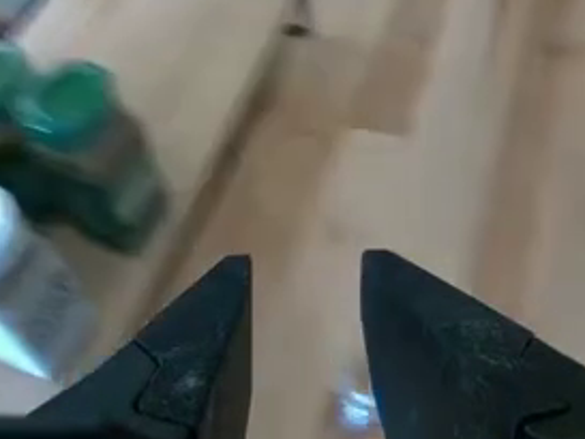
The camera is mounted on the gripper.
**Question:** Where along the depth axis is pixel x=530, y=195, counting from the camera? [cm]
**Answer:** 43.3 cm

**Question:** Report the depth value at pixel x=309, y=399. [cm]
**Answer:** 37.5 cm

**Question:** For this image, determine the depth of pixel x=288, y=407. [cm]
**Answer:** 37.3 cm

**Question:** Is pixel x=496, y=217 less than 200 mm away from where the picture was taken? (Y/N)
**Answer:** N

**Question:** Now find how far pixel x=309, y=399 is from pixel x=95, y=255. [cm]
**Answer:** 13.9 cm

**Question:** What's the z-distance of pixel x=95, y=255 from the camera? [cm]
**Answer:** 38.1 cm

